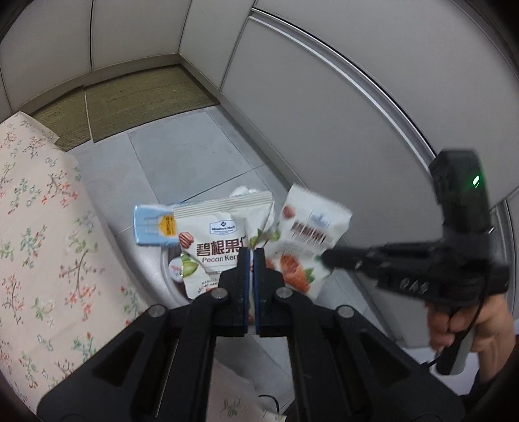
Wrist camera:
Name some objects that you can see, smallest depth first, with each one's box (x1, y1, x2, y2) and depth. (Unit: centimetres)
1. blue package: [133, 205, 179, 247]; 22.2 cm
2. brown floor mat: [86, 66, 217, 142]; 52.8 cm

